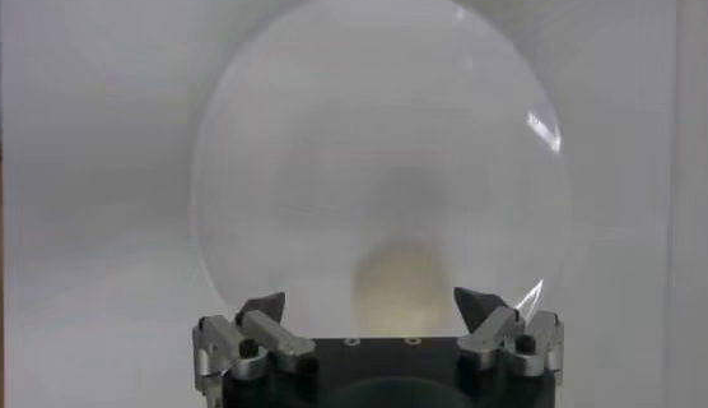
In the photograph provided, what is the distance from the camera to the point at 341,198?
13.10 inches

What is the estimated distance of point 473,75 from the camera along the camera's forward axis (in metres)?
0.351

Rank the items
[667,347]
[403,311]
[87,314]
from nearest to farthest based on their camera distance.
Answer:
[87,314]
[403,311]
[667,347]

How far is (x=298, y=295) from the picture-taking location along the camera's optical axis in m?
0.325

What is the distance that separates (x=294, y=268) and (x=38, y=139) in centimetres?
19.5

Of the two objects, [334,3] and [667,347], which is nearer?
[334,3]

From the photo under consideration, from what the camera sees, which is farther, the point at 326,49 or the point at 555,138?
the point at 555,138

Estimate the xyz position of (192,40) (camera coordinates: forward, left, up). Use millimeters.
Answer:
(301, 117, 118)

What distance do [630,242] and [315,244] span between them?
0.327 meters

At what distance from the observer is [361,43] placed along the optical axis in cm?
32.2

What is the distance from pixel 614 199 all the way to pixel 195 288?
39.7cm

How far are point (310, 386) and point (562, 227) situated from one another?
0.326 metres

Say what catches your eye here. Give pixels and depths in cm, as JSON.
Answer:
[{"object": "baozi", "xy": [399, 286], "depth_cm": 34.9}]

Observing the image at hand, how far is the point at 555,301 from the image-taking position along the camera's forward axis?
1.308 ft

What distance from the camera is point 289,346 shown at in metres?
0.155

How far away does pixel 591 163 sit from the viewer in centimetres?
40.5

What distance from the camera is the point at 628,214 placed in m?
0.422

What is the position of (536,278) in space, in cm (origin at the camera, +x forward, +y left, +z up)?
(38.7, -16.9, -6.9)
